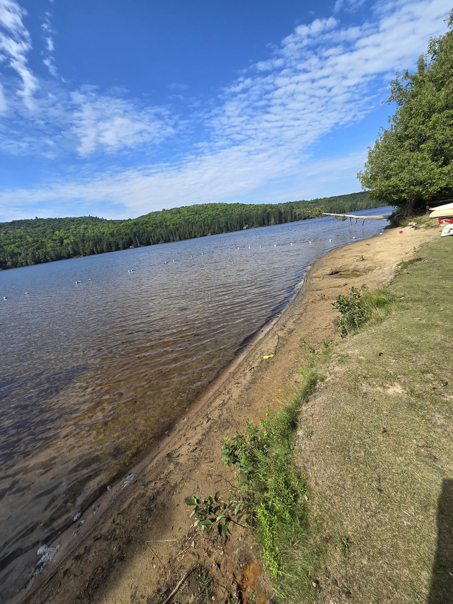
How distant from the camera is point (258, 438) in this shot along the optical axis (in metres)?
4.42

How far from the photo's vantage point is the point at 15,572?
390 centimetres

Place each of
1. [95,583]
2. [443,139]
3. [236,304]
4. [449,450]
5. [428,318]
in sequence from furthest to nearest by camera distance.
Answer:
[443,139]
[236,304]
[428,318]
[95,583]
[449,450]

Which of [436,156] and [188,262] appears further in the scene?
[188,262]

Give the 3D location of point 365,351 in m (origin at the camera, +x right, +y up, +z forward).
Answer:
(2.99, -1.07, 5.24)

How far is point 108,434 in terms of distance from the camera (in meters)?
6.39

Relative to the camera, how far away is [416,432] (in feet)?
10.4

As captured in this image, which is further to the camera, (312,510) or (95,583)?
(95,583)

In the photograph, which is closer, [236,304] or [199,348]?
[199,348]

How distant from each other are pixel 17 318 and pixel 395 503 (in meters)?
26.3

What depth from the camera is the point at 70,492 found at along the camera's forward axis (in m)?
5.05

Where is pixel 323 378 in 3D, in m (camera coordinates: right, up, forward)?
(2.01, -1.60, 5.05)

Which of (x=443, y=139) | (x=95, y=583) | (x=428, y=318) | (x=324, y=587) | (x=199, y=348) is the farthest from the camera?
(x=443, y=139)

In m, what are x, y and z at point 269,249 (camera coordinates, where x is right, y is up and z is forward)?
(6.84, 8.51, 39.09)

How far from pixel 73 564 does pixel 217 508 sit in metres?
2.47

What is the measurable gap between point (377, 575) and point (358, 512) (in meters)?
0.51

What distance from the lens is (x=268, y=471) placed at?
3717 millimetres

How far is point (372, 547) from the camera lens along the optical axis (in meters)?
2.29

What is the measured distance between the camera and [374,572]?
84.0 inches

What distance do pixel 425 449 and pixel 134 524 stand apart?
4.54m

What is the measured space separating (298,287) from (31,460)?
14.7 meters

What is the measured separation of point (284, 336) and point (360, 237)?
30368 millimetres

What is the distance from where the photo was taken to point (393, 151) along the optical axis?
2575cm
